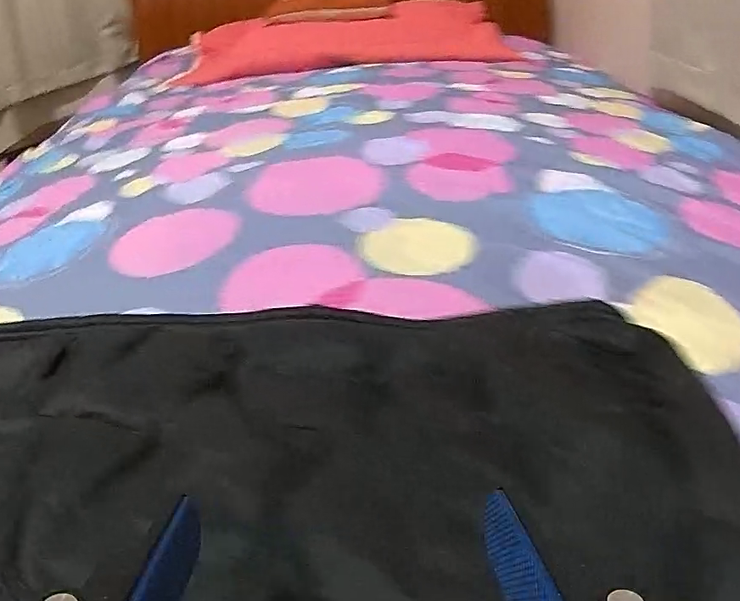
Q1. checking depth order, the surface at (432, 589) or the surface at (170, 550) nearer the camera?
(1) the surface at (432, 589) (2) the surface at (170, 550)
A1. 2

Q2. In three-dimensional space, how far apart are the surface at (170, 550) and the surface at (452, 87)?
(1) 162.3 cm (2) 101.4 cm
A2. 2

Q3. What's the distance from my viewpoint to the surface at (452, 87)?
(1) 96.1 cm (2) 52.7 cm
A3. 1

Q4. What's the distance between the surface at (610, 485) and the surface at (227, 330)?
(1) 32.8 cm (2) 8.2 cm (3) 20.6 cm (4) 13.0 cm
A4. 3

Q5. The surface at (361, 418) closer than 17 cm to the lens?
(1) Yes (2) No
A5. 2

Q6. Who's closer to the camera, the surface at (227, 330) or the surface at (610, 485)?
(1) the surface at (227, 330) (2) the surface at (610, 485)
A6. 2

Q7. So how far away from us is the surface at (435, 59) in this picture?
(1) 123.9 cm (2) 63.8 cm
A7. 1

